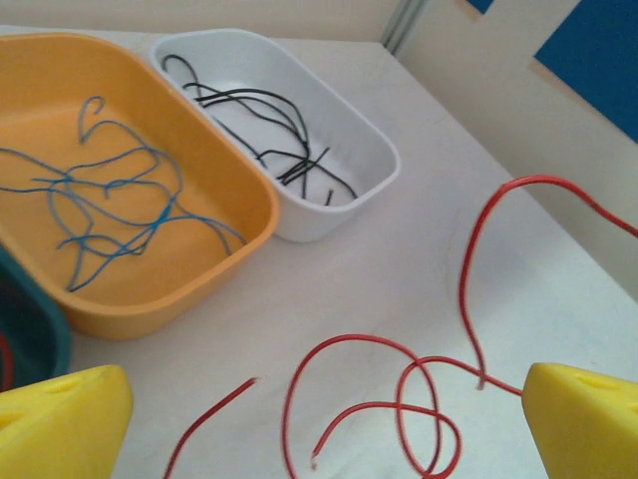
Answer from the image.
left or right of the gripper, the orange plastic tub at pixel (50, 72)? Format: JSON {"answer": "left"}
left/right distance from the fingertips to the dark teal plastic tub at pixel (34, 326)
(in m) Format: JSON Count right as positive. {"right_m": -0.158}
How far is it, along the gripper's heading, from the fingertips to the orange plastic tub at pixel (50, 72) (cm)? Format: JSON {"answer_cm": 27.5}
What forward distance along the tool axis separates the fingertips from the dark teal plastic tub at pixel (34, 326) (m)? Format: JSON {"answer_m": 0.099}
